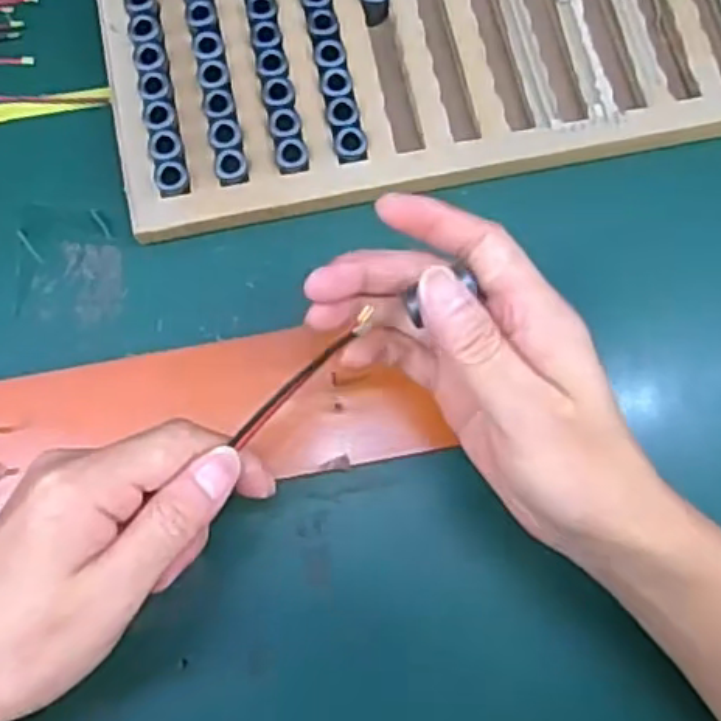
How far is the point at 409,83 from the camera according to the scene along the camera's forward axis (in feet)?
1.525

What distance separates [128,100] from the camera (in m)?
0.457

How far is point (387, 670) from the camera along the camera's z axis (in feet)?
1.471

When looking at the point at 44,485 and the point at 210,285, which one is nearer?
the point at 44,485

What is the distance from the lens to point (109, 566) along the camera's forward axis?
0.334 metres

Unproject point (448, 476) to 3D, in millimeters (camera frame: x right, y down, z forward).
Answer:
(43, 53, 452)

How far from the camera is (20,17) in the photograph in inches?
19.22

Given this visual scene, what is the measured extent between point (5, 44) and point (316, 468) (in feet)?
0.982

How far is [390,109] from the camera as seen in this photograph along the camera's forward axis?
465 mm

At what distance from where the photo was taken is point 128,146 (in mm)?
456

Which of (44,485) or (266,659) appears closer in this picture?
(44,485)

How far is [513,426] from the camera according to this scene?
33.7 cm

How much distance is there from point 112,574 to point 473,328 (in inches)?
6.23

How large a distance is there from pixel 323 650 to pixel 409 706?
0.046 metres

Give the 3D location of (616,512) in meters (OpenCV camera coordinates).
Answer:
(0.094, 0.053, 0.342)

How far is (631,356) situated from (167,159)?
0.266m

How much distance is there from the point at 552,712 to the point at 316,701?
0.108m

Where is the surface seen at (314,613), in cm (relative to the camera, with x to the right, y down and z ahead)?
(-2.2, 11.6, 45.2)

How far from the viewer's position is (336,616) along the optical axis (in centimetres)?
45.2

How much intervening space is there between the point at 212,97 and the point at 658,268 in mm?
258
